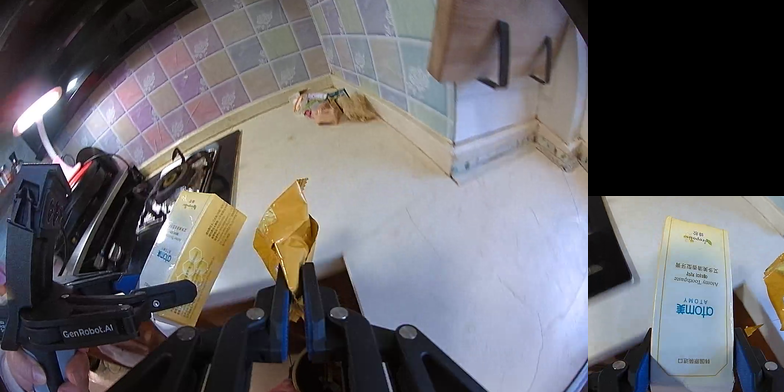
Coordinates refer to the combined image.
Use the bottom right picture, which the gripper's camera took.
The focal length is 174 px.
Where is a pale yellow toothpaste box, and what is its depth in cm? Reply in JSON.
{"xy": [693, 301], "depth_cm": 10.6}
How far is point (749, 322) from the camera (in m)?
0.305
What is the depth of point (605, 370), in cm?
7.0
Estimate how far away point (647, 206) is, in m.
0.308
